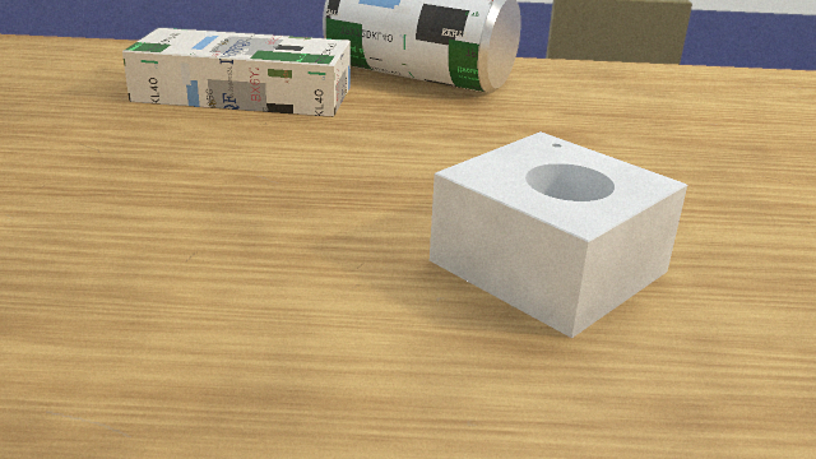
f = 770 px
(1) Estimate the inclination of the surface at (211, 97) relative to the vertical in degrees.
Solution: 0°
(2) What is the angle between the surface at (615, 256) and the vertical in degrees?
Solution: 0°
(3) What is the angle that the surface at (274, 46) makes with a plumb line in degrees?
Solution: 90°
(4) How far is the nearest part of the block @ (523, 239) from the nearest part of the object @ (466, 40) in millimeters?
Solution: 146 mm
